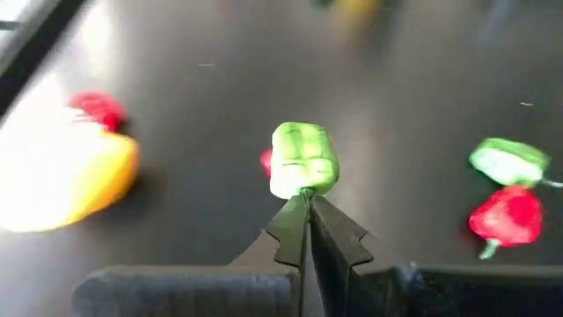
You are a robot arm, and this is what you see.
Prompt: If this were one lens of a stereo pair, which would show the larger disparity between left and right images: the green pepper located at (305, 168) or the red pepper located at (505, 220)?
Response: The green pepper.

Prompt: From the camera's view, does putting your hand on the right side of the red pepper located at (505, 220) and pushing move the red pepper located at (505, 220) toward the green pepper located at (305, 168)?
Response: Yes.

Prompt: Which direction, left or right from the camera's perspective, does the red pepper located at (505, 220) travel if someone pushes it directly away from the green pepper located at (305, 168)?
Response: Right.

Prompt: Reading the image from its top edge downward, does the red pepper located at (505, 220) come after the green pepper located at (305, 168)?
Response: Yes.

